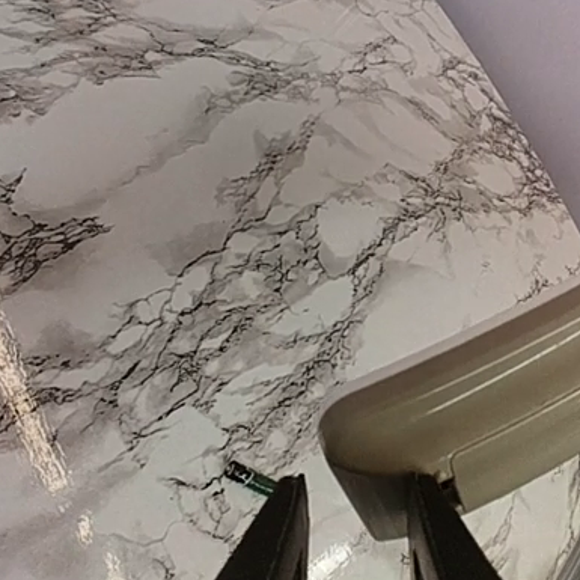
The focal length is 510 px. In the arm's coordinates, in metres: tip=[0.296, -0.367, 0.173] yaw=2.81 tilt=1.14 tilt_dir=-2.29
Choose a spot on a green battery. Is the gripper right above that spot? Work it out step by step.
Green battery: pixel (238, 472)
Going straight down, the gripper lands at: (358, 497)
Gap right in the image ≈ 0.045 m (measured in the arm's xy plane; from this camera angle, the point appears left of the landing spot)
Gap up in the image ≈ 0.022 m
Image right, in the arm's axes = (cos(yaw), sin(yaw)) = (cos(2.81), sin(2.81)) = (-0.946, 0.326)
Image up, in the arm's axes = (-sin(yaw), cos(yaw)) = (-0.326, -0.946)
Move = gap right × image right + gap up × image up = 0.045 × (-0.946, 0.326) + 0.022 × (-0.326, -0.946) = (-0.050, -0.006) m
New position = tip + move = (0.296, -0.367) + (-0.050, -0.006) = (0.246, -0.373) m
Length of the move = √((-0.050)² + (-0.006)²) = 0.050 m
Lined up (within 0.02 m)? 0.050 ≥ 0.02, so no
